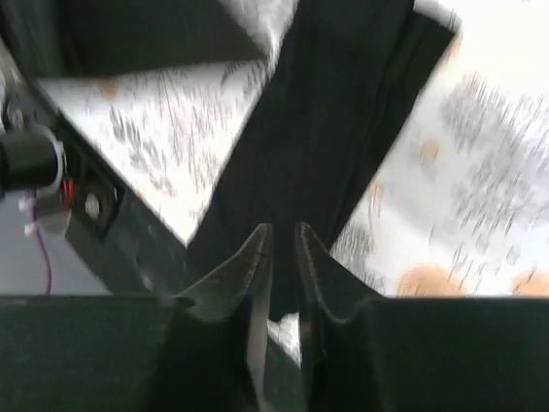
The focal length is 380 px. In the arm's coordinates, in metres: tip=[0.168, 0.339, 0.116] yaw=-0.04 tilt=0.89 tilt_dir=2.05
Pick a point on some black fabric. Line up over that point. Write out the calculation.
Black fabric: at (359, 56)
Going straight down, the gripper lands at: (370, 195)
Gap right in the image ≈ -0.005 m
Gap up in the image ≈ 0.082 m
Image right, in the arm's axes = (cos(yaw), sin(yaw)) = (cos(-0.04), sin(-0.04)) = (0.999, -0.040)
Image up, in the arm's axes = (-sin(yaw), cos(yaw)) = (0.040, 0.999)
Move = gap right × image right + gap up × image up = -0.005 × (0.999, -0.040) + 0.082 × (0.040, 0.999) = (-0.002, 0.082) m
Target = tip + move = (0.168, 0.339) + (-0.002, 0.082) = (0.166, 0.421) m
Distance to move = √((-0.002)² + 0.082²) = 0.082 m
Lined up before moving (within 0.02 m)? 0.082 ≥ 0.02, so no
